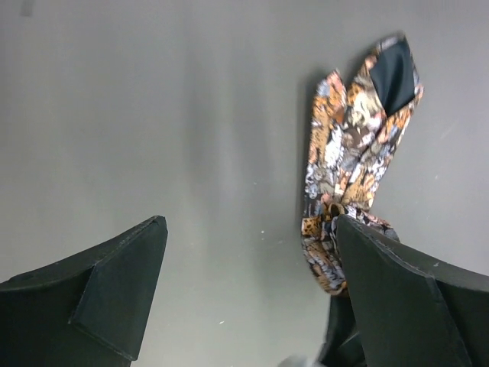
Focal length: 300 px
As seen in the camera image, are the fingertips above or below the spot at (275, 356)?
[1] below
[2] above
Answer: [2] above
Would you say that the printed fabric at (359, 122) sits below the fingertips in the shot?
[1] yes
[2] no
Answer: [2] no
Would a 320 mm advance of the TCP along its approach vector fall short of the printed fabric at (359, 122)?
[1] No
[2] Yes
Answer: [1] No
